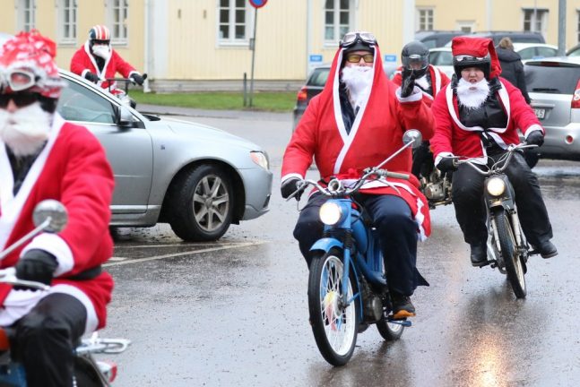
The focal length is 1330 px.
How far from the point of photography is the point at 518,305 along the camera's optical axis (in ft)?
29.6

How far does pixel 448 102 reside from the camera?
9.57 m

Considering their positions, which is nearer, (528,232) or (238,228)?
(528,232)

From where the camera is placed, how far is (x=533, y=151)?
12.3 m

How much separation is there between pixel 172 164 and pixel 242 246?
0.95 meters

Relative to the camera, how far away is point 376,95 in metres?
7.45

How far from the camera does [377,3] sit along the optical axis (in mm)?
44781

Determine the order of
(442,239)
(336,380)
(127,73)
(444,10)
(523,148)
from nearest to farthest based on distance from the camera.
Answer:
1. (336,380)
2. (523,148)
3. (442,239)
4. (127,73)
5. (444,10)

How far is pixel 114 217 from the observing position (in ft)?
36.7

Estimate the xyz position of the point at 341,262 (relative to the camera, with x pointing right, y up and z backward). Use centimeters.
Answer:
(27, -37, -711)

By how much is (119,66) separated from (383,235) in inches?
413

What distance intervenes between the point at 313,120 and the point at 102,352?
3.33m

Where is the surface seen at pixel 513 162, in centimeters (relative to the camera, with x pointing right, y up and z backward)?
(161, 22, -962)

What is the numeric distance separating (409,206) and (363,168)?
35 cm

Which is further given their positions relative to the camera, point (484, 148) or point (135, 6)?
point (135, 6)

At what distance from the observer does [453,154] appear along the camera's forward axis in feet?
31.5

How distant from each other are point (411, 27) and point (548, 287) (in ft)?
119

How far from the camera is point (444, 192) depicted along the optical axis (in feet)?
44.9

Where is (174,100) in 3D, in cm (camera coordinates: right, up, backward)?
(-316, 253, -3638)

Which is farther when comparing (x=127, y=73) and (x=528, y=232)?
(x=127, y=73)

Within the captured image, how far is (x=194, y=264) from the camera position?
10547 millimetres

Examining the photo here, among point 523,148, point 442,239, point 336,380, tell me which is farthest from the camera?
point 442,239

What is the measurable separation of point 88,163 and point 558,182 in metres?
13.5
